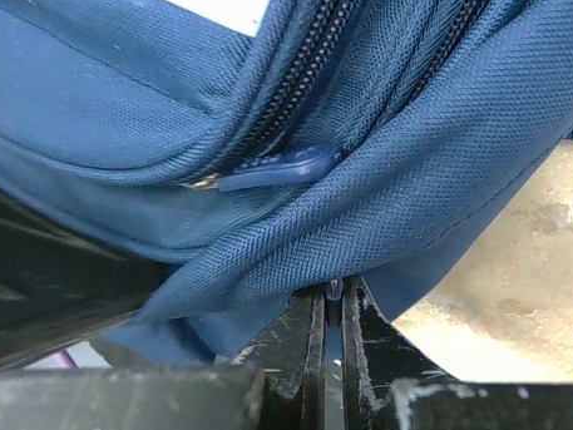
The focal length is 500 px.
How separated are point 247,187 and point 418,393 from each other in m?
0.10

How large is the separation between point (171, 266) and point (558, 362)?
155 millimetres

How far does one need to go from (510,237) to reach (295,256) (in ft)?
0.39

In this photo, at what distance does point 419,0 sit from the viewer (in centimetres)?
9.6

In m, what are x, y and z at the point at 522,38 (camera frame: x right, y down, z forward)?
(0.043, -0.032, 0.085)

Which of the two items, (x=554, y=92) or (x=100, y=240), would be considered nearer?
(x=554, y=92)

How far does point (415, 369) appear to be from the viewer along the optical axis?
34 millimetres

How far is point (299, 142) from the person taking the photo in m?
0.12

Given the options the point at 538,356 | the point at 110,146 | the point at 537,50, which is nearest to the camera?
the point at 537,50

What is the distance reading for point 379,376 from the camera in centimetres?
7.2

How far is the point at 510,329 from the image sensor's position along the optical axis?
0.20m

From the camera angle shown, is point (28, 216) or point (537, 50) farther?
point (28, 216)

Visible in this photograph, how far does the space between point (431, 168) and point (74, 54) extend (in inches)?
3.74

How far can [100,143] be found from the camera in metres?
0.13

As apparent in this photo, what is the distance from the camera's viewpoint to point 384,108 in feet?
0.35

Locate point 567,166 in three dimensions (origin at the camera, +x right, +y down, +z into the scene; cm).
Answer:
(10.9, -1.9, 18.1)

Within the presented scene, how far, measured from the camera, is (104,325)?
0.13 metres

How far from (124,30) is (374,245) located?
7.3 centimetres

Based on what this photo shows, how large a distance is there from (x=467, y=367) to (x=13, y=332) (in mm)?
175

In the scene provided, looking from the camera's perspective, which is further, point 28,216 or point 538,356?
point 538,356

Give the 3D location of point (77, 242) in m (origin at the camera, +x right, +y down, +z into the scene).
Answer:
(-0.056, 0.008, 0.140)

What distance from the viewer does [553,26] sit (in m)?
0.08

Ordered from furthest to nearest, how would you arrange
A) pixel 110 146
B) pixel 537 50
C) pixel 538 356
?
pixel 538 356 → pixel 110 146 → pixel 537 50
